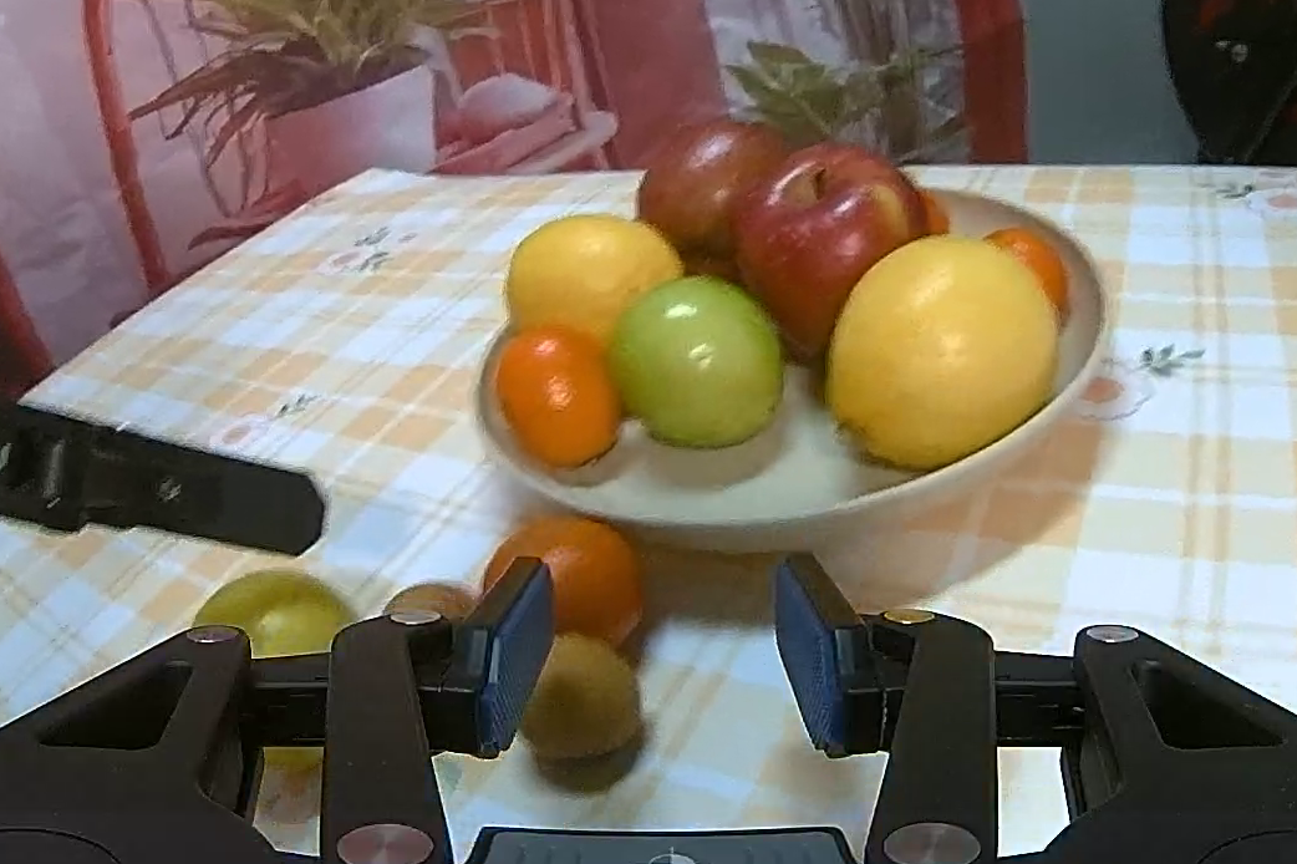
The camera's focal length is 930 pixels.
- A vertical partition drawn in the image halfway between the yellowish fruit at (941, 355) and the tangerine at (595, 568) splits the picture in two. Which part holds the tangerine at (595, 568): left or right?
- left
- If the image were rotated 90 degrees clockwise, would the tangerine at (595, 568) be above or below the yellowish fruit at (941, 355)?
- above
